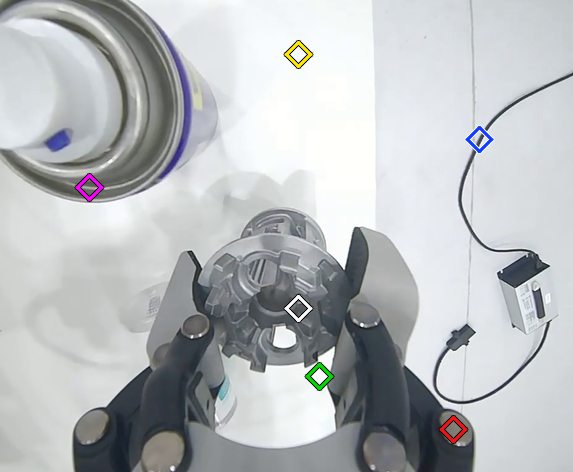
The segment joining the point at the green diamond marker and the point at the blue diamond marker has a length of 794 millimetres.
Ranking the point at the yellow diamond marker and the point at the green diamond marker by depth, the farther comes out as the point at the green diamond marker.
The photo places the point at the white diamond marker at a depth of 107 millimetres.
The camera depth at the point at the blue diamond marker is 749 millimetres.
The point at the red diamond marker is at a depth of 65 millimetres.
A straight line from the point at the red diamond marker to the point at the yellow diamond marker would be 152 millimetres long.
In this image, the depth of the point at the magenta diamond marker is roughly 61 millimetres.
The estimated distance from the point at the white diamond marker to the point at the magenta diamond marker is 74 millimetres.
